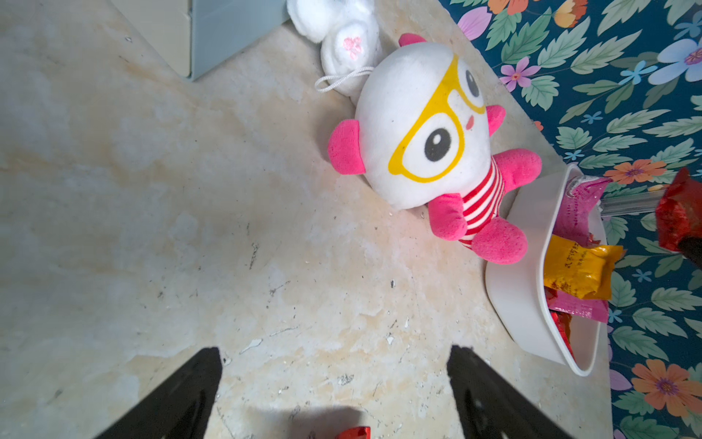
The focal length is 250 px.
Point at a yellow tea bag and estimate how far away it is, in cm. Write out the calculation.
Location: (578, 269)
Endpoints: (577, 297), (585, 248)
Apparent size = √((585 - 577)² + (297 - 248)²) = 50 px
Actual size ≈ 4.7 cm
Distance from the camera = focal length · actual size / apparent size = 250 · 4.7 / 50 = 23.5 cm
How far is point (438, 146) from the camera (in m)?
0.174
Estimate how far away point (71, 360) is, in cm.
11.9
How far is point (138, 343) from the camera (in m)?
0.133
